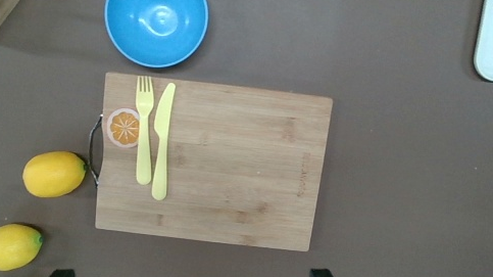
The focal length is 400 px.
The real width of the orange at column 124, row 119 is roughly 1.8 inches.
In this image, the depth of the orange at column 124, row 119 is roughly 22.5 inches.
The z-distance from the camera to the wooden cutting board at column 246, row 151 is 22.9 inches.
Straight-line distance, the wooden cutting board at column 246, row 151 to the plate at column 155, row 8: 9.5 inches.
